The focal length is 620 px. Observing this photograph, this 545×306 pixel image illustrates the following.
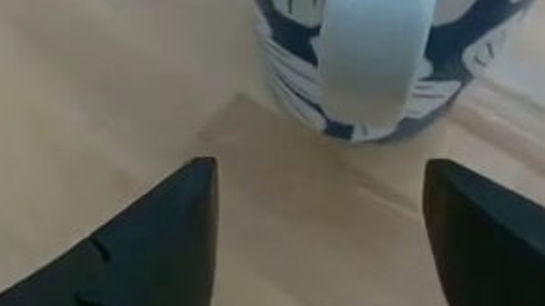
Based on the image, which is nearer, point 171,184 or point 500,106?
point 171,184

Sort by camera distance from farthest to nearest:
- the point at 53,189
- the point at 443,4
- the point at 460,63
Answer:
the point at 53,189 → the point at 460,63 → the point at 443,4

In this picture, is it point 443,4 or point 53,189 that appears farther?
point 53,189

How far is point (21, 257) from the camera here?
0.17 metres

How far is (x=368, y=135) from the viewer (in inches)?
7.14

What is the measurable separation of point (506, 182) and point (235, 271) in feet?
0.28

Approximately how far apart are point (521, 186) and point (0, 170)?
152 mm

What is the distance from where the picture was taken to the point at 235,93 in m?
0.20

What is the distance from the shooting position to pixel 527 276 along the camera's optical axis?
3.02 inches

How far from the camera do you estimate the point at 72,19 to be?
0.21 m

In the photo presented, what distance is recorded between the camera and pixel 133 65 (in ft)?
0.66

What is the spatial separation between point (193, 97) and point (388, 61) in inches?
4.14

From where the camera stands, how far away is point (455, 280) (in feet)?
0.32

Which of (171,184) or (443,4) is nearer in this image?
(171,184)

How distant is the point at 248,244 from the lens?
0.17 m

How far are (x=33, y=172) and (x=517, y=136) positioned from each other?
14.6cm

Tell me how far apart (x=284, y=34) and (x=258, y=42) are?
6.0 centimetres

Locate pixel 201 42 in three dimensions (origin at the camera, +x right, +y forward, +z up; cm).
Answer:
(-2.4, 20.8, 3.8)

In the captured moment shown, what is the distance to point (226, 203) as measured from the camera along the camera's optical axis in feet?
0.58

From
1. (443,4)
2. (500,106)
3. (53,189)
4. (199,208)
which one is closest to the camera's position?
(199,208)

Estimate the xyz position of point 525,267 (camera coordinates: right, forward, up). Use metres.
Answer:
(0.031, 0.077, -0.014)

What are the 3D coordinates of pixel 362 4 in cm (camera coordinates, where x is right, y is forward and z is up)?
(1.4, 9.5, 2.4)
